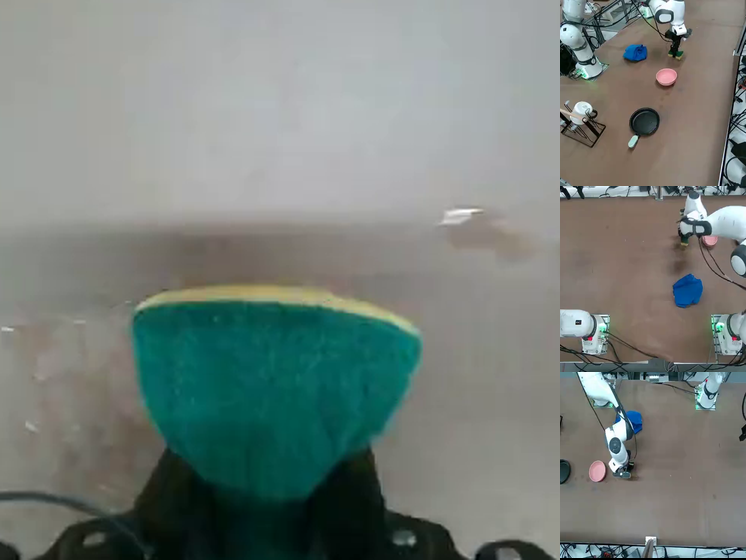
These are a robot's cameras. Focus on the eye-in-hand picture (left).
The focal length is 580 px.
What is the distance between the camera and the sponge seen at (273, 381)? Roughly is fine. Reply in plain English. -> Seen from the camera, the sponge seen at (273, 381) lies at a depth of 12 centimeters.
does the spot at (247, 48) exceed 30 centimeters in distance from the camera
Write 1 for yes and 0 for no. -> 0
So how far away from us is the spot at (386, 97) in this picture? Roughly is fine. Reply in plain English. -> Relative to the camera, the spot at (386, 97) sits at a depth of 21 centimeters.
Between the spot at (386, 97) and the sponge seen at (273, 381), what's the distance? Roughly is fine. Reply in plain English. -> The actual distance between the spot at (386, 97) and the sponge seen at (273, 381) is close to 13 centimeters.
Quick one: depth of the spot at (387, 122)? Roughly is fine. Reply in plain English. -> Measured from the camera, the spot at (387, 122) is 21 centimeters away.
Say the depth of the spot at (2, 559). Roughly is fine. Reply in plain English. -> The spot at (2, 559) sits 9 centimeters from the camera.
